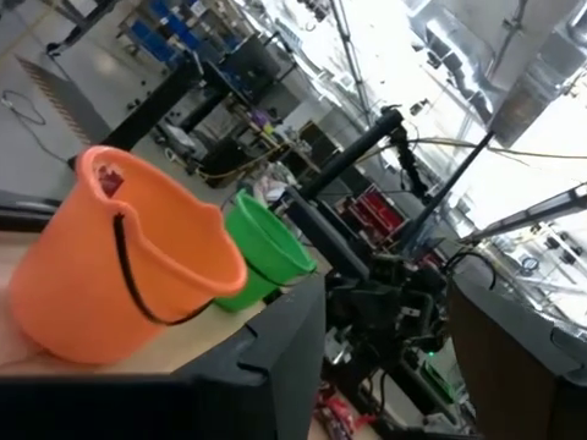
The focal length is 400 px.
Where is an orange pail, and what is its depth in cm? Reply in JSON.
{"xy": [130, 263], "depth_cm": 26.5}
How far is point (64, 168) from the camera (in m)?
2.32
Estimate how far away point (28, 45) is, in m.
3.24
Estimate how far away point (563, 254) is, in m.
4.65
